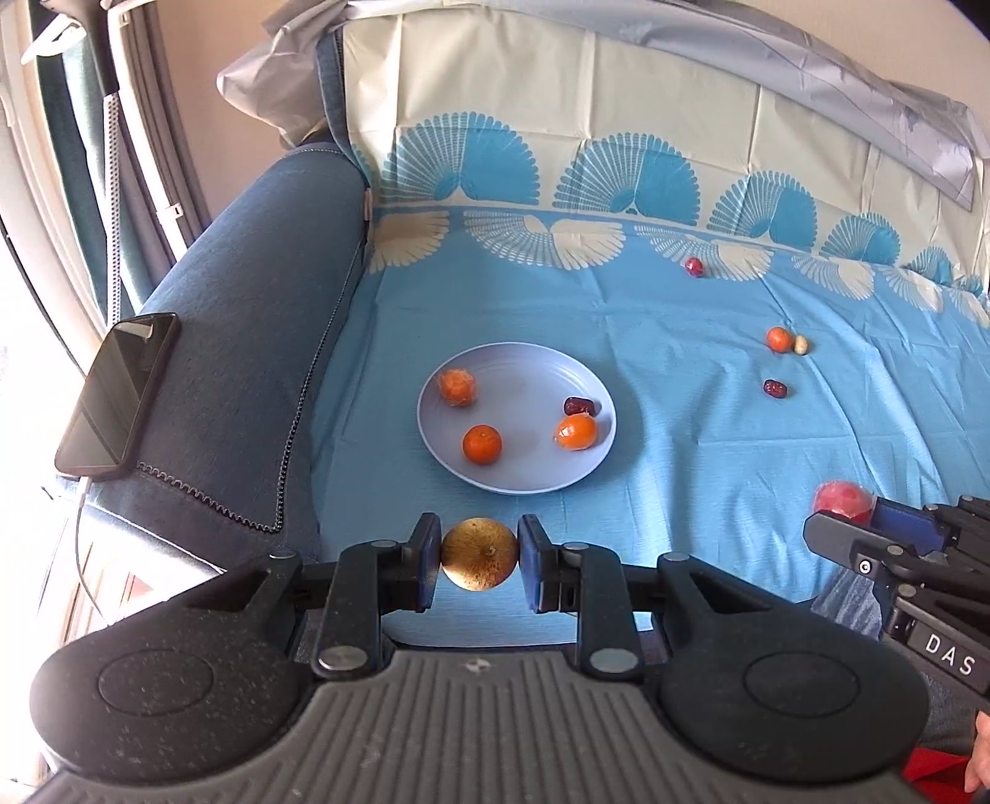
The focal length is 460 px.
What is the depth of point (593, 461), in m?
0.420
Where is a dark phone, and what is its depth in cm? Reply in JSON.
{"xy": [114, 396], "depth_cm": 26.8}
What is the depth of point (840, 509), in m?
0.145
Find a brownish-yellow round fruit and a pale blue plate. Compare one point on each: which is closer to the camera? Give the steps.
Brownish-yellow round fruit: at (479, 555), depth: about 13.1 cm
Pale blue plate: at (526, 480), depth: about 42.4 cm
Depths: 13.1 < 42.4
Closer: brownish-yellow round fruit
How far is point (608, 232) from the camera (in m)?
0.726
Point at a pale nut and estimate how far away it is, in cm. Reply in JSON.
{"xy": [802, 345], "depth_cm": 54.6}
